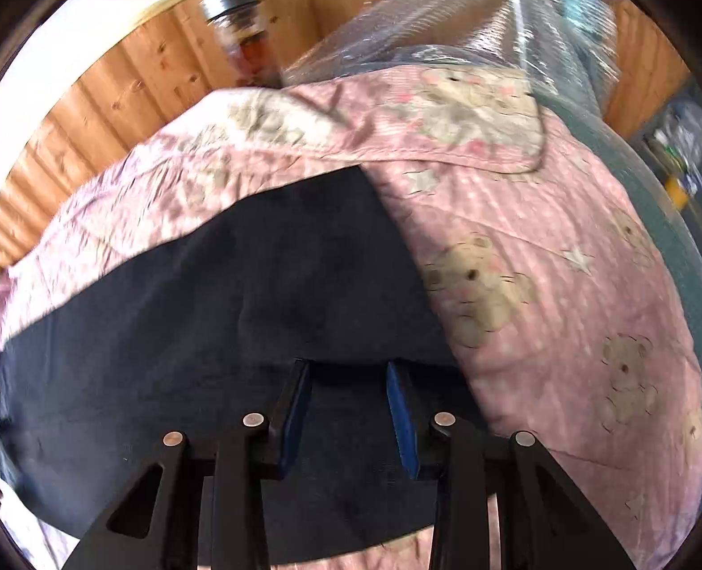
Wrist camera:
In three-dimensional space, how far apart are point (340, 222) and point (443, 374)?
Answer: 0.107 m.
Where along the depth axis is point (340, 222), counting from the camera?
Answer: 0.169 m.
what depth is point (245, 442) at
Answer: 0.063 m.
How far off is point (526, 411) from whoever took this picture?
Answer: 0.122 m.
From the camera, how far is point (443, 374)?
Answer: 0.124 m.
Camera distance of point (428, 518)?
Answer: 0.090 m.
